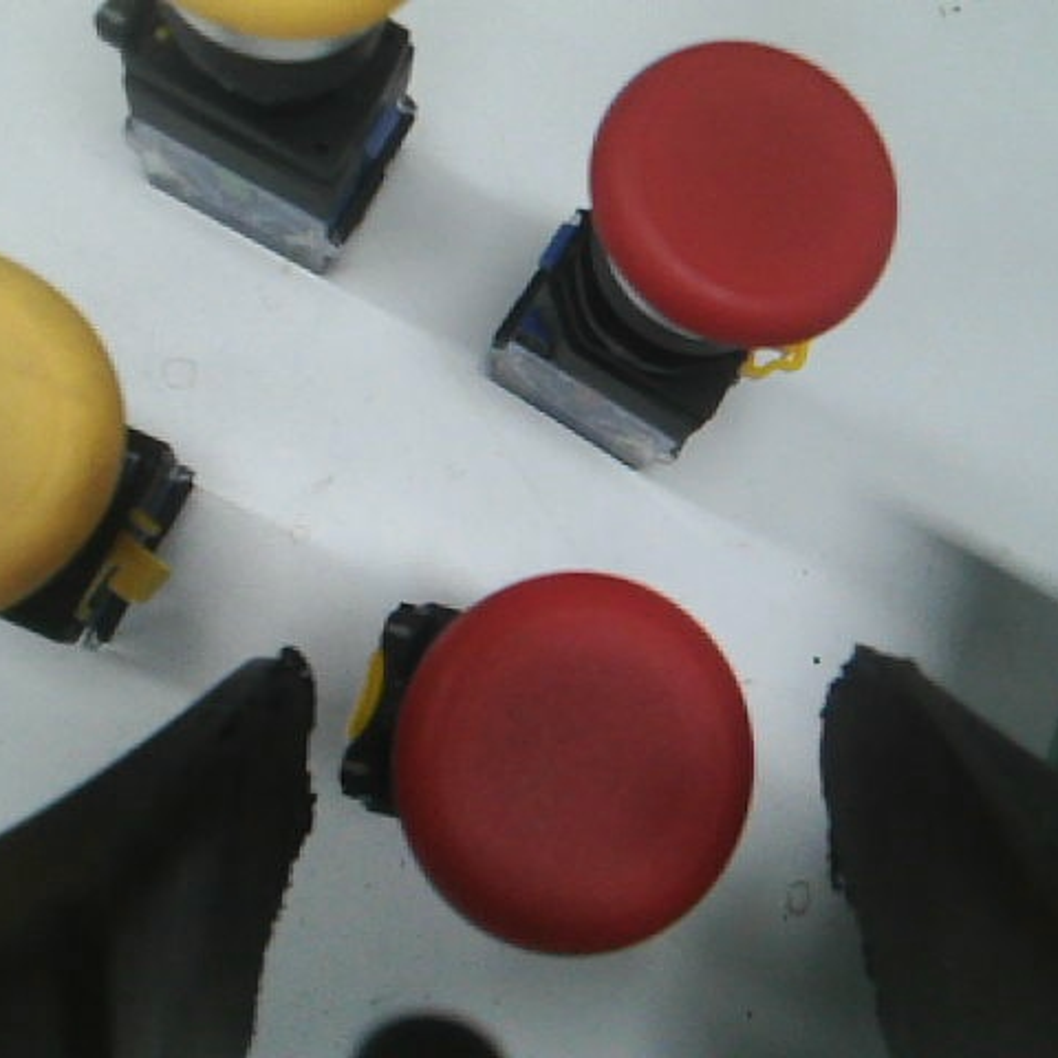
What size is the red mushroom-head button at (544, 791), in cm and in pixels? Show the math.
Actual size ≈ 3.8 cm
Edge pixels: (497, 938), (613, 577)
Size in the image = √((613 - 497)² + (938 - 577)²) = 379 px
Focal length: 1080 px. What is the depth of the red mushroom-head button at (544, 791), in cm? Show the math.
Distance = focal length · actual size / size in the image = 1080 · 3.8 / 379 = 10.8 cm
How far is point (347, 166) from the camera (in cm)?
15.8
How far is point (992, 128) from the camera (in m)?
0.233
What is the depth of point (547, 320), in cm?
16.8
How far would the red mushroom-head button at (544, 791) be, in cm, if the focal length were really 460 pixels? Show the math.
Distance = focal length · actual size / size in the image = 460 · 3.8 / 379 = 4.6 cm
